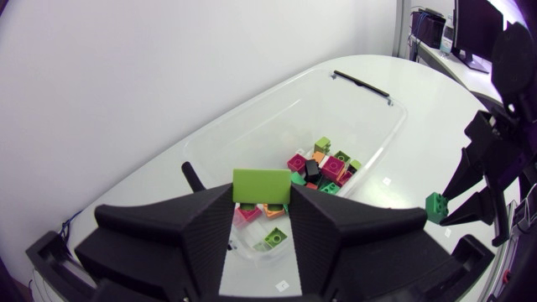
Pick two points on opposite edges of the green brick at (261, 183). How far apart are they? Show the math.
Real span: about 1.9 cm
Edge pixels: (261, 170), (261, 203)
Span in pixels = 203 - 170 = 33 px
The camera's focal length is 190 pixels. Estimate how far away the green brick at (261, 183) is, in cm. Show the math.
Distance from the camera = focal length * real span / span in pixels = 190 * 1.9 / 33 = 10.9 cm
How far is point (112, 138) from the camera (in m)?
0.401
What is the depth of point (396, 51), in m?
0.683
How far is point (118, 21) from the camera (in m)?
0.276
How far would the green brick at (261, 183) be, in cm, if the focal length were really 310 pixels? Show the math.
Distance from the camera = focal length * real span / span in pixels = 310 * 1.9 / 33 = 17.8 cm
